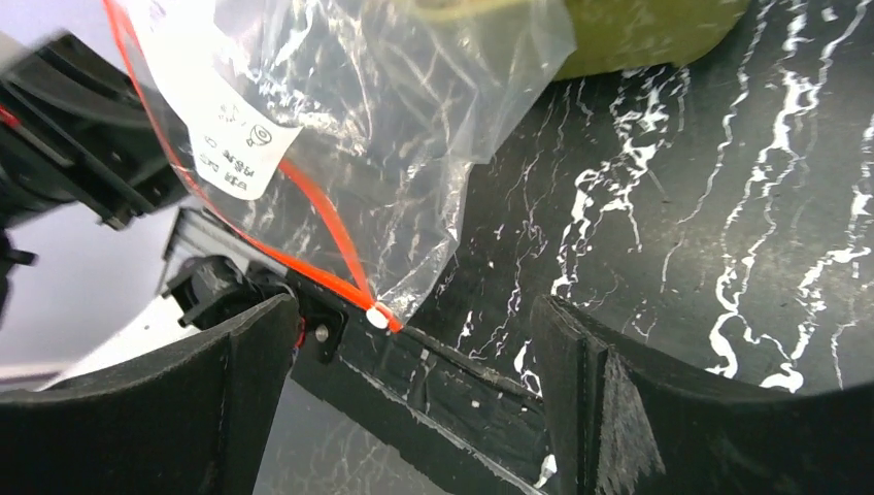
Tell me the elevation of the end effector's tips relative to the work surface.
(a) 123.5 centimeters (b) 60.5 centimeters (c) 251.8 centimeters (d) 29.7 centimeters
(d) 29.7 centimeters

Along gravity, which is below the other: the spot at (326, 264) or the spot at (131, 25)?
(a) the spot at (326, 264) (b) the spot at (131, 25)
(a) the spot at (326, 264)

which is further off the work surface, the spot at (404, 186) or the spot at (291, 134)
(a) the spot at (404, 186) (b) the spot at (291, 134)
(b) the spot at (291, 134)

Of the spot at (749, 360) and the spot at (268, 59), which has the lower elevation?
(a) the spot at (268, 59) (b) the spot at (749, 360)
(b) the spot at (749, 360)

